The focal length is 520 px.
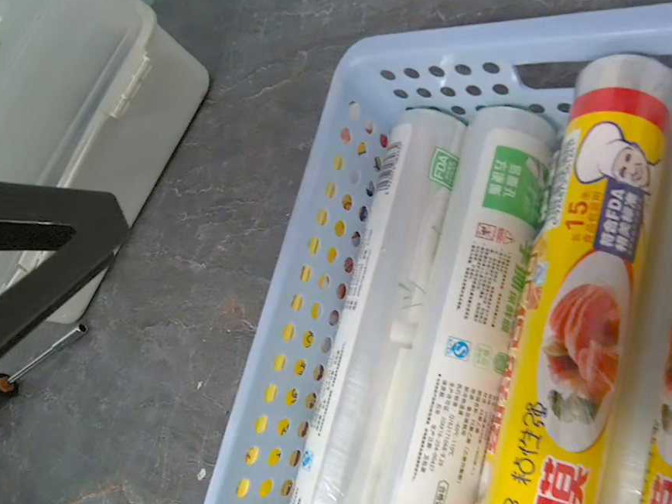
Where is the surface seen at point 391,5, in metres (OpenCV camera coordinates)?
(0.045, -0.171, 0.406)

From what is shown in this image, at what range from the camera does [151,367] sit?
1.413 ft

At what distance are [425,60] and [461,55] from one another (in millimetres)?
20

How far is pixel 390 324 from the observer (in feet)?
0.87

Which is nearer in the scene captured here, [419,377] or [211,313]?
[419,377]

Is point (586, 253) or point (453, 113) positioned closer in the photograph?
point (586, 253)

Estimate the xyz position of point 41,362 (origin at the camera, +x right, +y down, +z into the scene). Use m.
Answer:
(-0.269, 0.098, 0.522)

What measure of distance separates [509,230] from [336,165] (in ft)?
0.32

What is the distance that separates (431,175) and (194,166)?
0.27 meters

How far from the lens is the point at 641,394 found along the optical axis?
17.7 centimetres

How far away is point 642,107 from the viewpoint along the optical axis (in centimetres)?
19.5

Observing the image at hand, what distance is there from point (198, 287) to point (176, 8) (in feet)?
1.03

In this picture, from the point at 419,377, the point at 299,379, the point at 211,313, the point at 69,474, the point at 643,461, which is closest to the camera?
the point at 643,461

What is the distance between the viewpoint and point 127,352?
454 millimetres

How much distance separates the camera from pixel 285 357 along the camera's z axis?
0.27 metres

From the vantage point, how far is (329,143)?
0.28m

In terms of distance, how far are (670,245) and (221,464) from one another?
21.5 centimetres

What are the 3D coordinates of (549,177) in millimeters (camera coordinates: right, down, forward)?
(108, -35, 253)

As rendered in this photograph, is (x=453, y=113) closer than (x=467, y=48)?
No

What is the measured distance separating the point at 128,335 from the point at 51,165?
0.14 metres

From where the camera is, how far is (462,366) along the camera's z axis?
232 mm

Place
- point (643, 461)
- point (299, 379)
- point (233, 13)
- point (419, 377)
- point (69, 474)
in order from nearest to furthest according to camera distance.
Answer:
point (643, 461) < point (419, 377) < point (299, 379) < point (69, 474) < point (233, 13)

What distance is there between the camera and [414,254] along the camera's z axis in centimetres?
27.3
